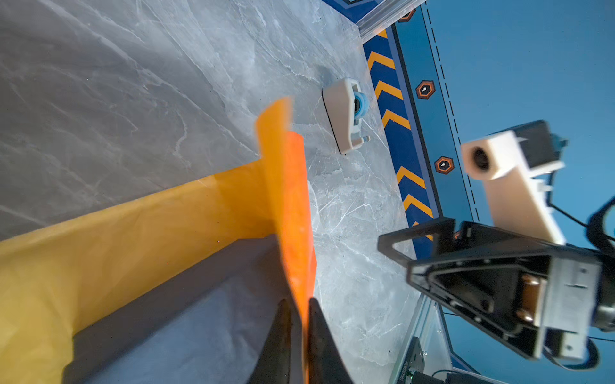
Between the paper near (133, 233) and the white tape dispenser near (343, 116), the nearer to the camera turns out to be the paper.
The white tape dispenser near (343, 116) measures 70 mm across.
